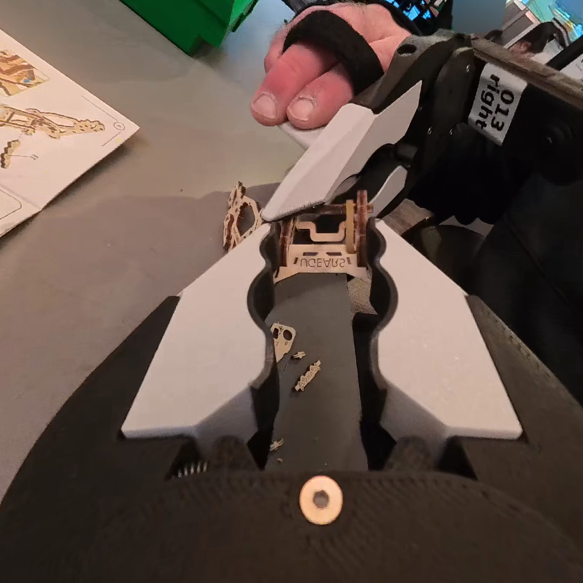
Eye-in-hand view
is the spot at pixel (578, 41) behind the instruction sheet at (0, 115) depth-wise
Yes
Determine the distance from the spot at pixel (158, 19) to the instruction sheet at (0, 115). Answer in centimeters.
19.6 centimeters
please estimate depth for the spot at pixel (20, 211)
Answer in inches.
7.2 inches
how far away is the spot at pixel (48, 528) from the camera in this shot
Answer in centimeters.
5.7 centimeters
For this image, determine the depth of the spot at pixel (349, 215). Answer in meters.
0.141 meters
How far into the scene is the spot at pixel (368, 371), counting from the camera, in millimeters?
303 millimeters
